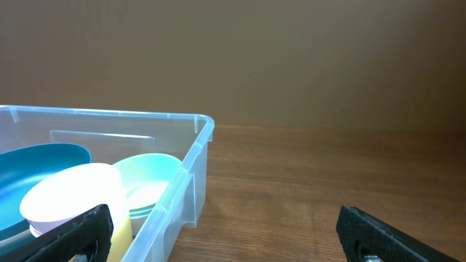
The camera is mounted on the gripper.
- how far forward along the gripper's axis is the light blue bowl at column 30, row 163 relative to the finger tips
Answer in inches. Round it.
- 10 in
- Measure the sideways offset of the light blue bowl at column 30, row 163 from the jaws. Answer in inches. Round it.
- 13 in to the left
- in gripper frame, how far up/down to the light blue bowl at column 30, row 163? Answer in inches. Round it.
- 5 in down
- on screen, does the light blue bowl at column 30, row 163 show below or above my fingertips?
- above
